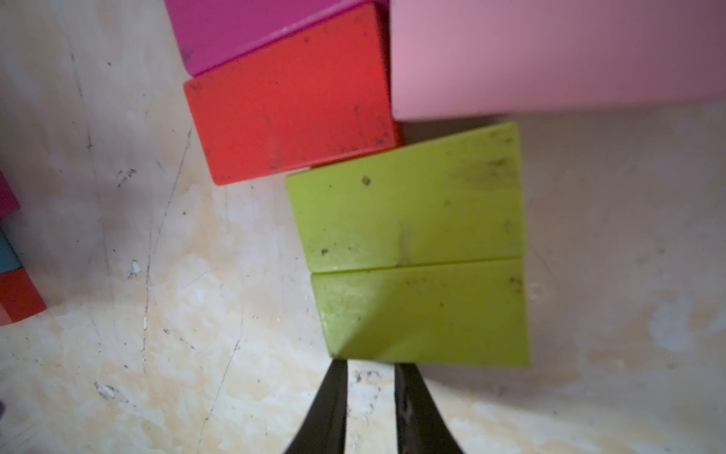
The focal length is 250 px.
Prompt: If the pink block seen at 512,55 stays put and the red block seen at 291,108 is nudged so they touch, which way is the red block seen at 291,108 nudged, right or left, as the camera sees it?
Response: Right.

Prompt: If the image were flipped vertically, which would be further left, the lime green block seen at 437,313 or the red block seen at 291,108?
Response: The red block.

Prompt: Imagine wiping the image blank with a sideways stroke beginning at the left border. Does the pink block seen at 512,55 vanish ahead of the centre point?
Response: No.

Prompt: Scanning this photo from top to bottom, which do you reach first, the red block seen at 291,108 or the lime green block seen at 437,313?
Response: The red block.

